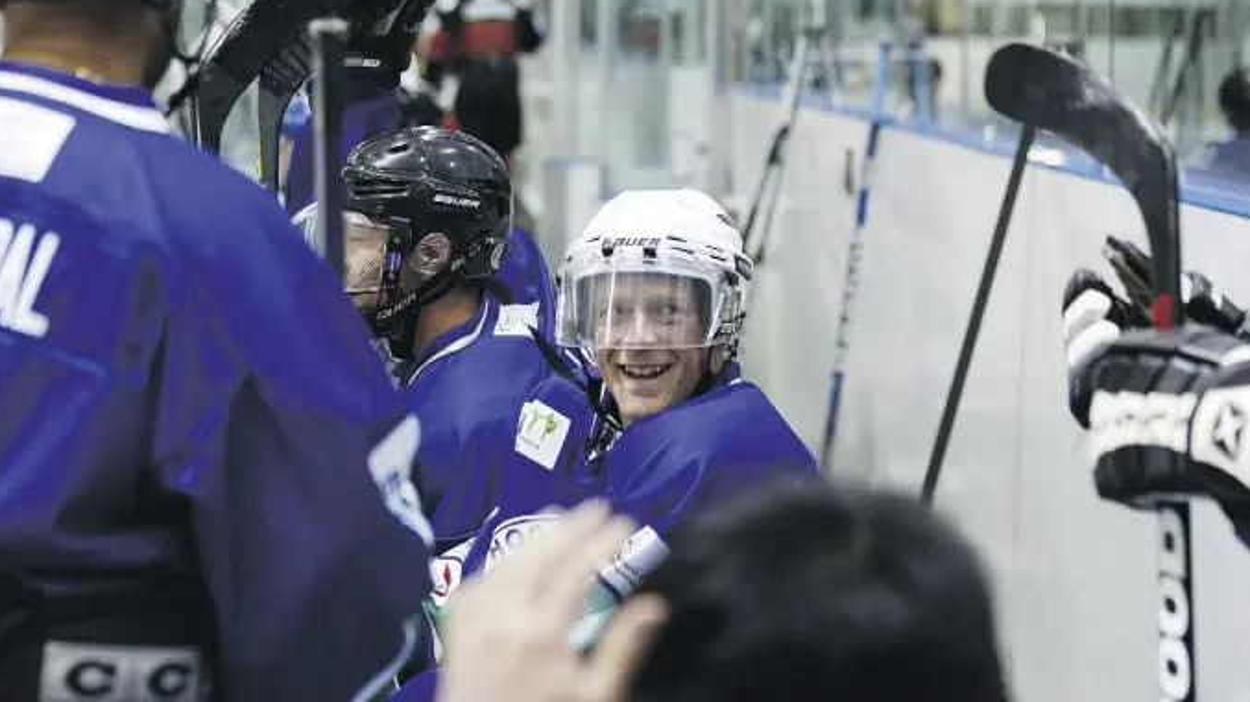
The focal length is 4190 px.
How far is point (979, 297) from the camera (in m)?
4.35
